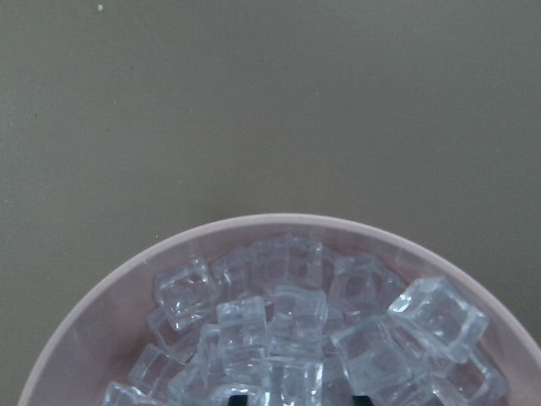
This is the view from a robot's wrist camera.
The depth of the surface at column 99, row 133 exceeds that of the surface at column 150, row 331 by 2.6 inches.
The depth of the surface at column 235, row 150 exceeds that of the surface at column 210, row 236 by 3.6 inches.
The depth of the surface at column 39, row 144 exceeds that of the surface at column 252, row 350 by 3.3 inches.
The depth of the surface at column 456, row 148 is 8.9 inches.
